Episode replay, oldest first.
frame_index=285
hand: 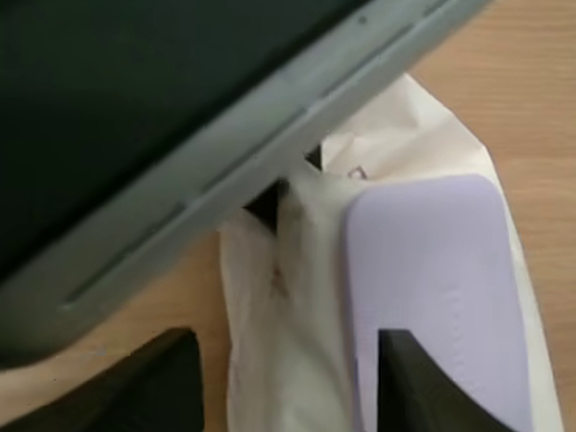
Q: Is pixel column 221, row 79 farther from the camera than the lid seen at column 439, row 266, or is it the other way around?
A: The lid seen at column 439, row 266
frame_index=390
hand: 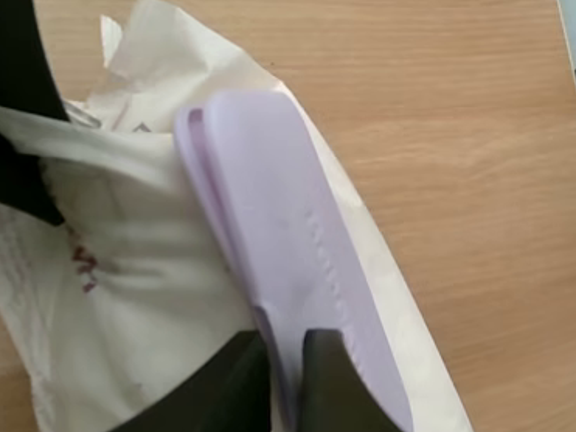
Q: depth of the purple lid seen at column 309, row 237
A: About 130 millimeters
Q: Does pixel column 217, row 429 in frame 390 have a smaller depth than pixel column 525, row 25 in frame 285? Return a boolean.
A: True
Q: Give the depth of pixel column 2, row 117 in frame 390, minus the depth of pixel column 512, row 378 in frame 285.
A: -58 millimeters
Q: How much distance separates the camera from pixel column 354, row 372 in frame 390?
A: About 96 millimeters
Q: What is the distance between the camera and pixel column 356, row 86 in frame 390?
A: About 271 millimeters
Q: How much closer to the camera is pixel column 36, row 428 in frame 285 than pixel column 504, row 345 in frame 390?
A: 198 millimeters
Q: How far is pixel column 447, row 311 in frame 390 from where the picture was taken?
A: About 270 millimeters
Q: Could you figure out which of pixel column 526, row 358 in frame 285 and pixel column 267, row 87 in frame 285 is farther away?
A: Pixel column 526, row 358 in frame 285
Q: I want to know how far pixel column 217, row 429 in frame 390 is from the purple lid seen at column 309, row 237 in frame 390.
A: About 57 millimeters
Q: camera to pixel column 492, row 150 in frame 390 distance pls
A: About 293 millimeters
